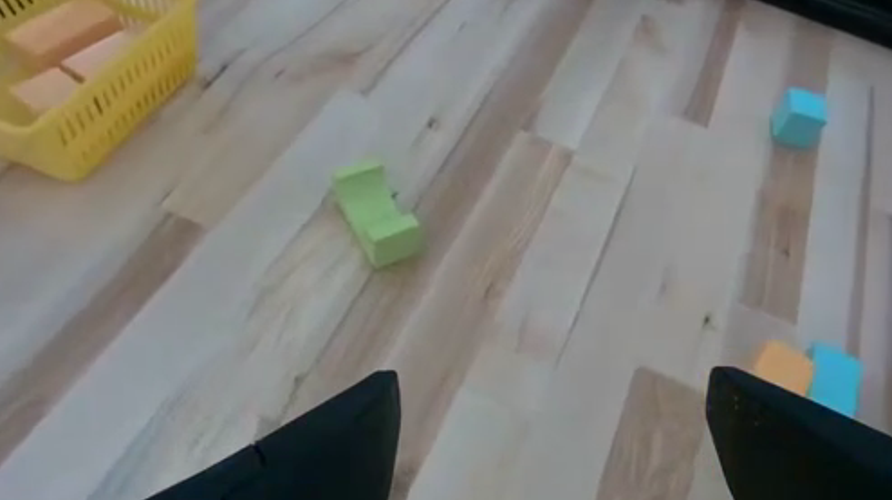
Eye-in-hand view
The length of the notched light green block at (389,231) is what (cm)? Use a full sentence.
Measured along its longest side, the notched light green block at (389,231) is about 6.4 cm.
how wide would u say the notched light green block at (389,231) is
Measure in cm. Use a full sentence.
Edge to edge, the notched light green block at (389,231) spans 3.1 cm.
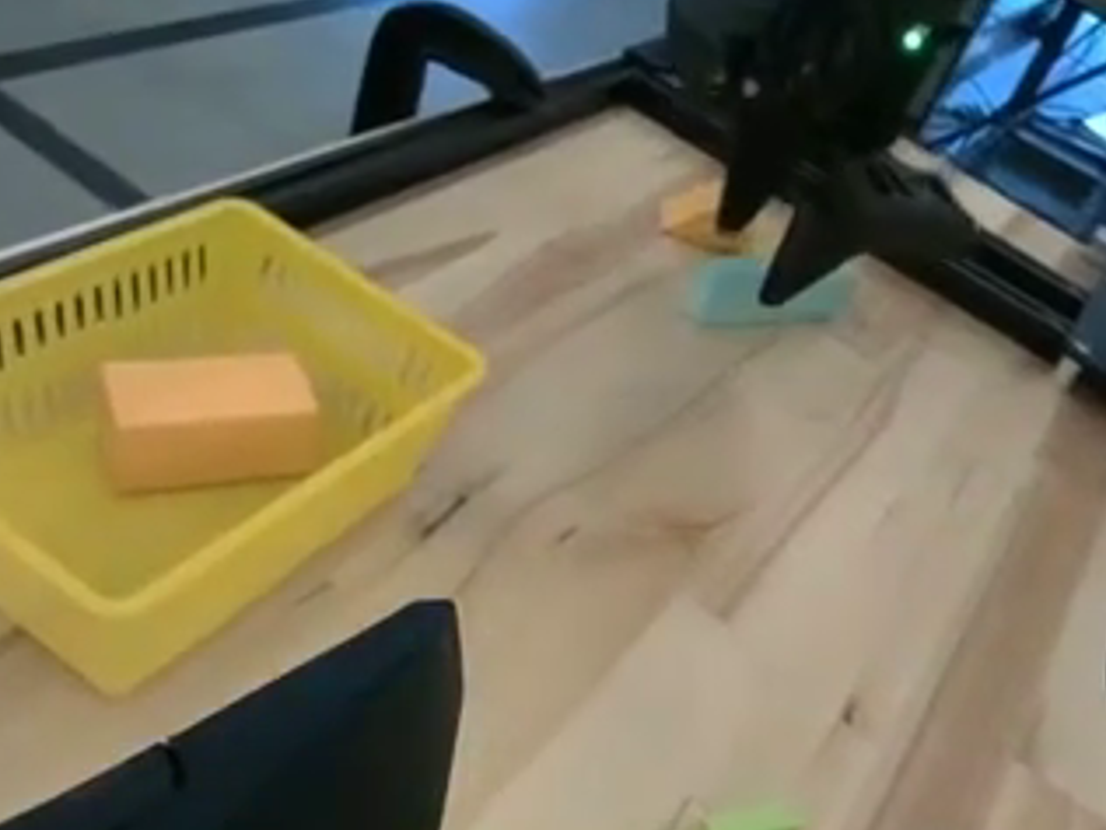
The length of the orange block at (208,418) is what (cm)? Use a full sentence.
Measured along its longest side, the orange block at (208,418) is about 6.0 cm.
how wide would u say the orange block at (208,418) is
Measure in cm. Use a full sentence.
Edge to edge, the orange block at (208,418) spans 3.9 cm.
